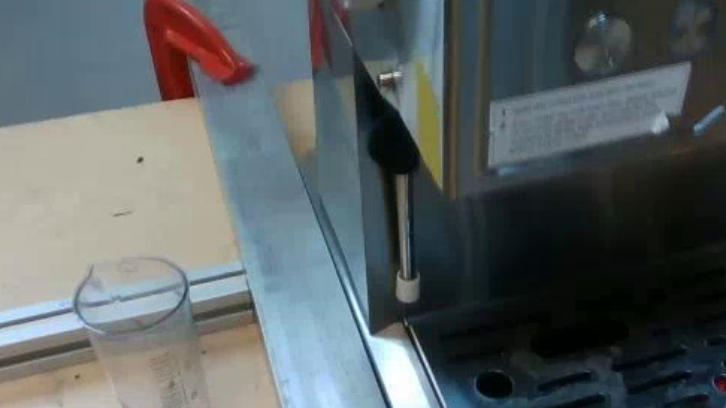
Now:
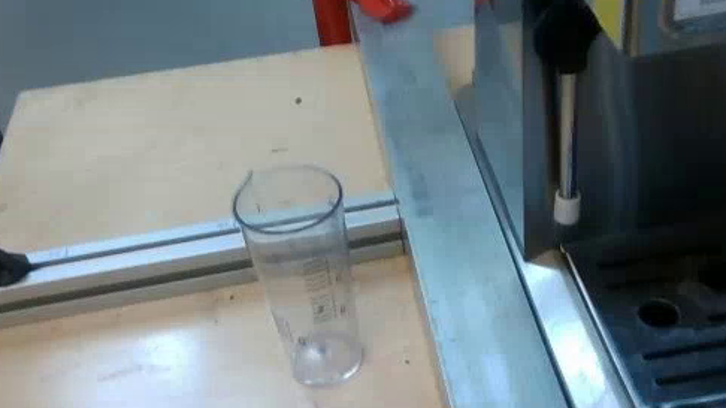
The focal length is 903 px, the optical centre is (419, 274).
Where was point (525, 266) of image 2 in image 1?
[371, 340]
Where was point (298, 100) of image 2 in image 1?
[139, 159]
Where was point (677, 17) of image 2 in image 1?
[490, 163]
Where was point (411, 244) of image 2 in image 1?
[260, 320]
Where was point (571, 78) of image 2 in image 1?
[404, 177]
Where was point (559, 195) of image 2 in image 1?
[400, 276]
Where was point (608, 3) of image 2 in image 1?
[430, 150]
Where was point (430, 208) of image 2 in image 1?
[278, 283]
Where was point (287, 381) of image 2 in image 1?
out of view
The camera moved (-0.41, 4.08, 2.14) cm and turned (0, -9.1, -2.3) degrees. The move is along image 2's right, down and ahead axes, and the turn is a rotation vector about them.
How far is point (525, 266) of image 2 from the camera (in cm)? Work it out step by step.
In image 1: (371, 340)
Lens distortion: small
Corrected for the turn = (371, 340) rotated by (0, 9.1, 2.3) degrees = (512, 341)
Disparity in y = 341 − 266 = 75 px
Pixels from centre = 341 − 274 = 67 px
Depth = (focal length × move down − pixels from centre × move ahead) ÷ disparity = (903 × 4.08 − 67 × 2.14) ÷ 75 = (3684.24 − 143.38) ÷ 75 = 3540.86 ÷ 75 = 47.2 cm
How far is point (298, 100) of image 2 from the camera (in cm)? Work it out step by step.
In image 1: (139, 159)
Lens distortion: small
Corrected for the turn = (139, 159) rotated by (0, 9.1, 2.3) degrees = (295, 155)
Disparity in y = 155 − 100 = 55 px
Pixels from centre = 155 − 274 = -119 px
Depth = (focal length × move down − pixels from centre × move ahead) ÷ disparity = (903 × 4.08 − (-119) × 2.14) ÷ 55 = (3684.24 − (-254.66)) ÷ 55 = 3938.9 ÷ 55 = 71.6 cm
